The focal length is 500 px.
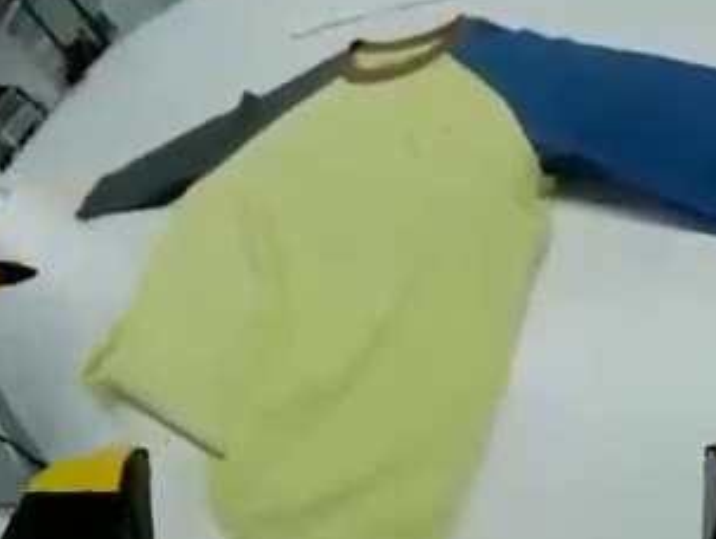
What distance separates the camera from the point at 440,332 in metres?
0.24

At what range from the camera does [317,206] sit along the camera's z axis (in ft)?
1.15

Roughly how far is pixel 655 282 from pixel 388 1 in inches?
18.54

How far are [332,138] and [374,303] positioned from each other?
178 millimetres

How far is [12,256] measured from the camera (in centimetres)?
80.0

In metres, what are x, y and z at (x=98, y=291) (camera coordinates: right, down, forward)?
(-0.277, 0.028, 0.483)

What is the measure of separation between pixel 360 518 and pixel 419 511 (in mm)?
29

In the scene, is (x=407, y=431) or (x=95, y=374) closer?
(x=407, y=431)

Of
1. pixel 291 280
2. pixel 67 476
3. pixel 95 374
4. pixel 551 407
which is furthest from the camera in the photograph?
pixel 95 374

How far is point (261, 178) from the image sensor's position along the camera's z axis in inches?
16.50

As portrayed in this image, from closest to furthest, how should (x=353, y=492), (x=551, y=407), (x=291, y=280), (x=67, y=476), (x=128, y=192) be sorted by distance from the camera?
(x=67, y=476)
(x=551, y=407)
(x=353, y=492)
(x=291, y=280)
(x=128, y=192)

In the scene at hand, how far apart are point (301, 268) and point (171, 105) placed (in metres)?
0.54

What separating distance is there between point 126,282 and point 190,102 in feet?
1.07

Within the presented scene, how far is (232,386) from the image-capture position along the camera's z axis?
294 millimetres

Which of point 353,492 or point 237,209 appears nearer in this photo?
point 353,492

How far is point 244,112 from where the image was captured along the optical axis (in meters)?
0.53

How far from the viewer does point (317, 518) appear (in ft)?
0.72

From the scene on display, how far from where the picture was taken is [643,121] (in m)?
0.24

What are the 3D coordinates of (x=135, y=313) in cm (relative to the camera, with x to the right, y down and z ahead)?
(-19.2, 3.9, 40.2)

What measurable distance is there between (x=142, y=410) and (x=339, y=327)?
177 mm

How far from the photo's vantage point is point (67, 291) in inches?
21.07

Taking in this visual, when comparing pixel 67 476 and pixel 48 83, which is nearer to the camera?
pixel 67 476

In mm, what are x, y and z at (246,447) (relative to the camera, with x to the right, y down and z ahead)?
(-63, 99, 262)
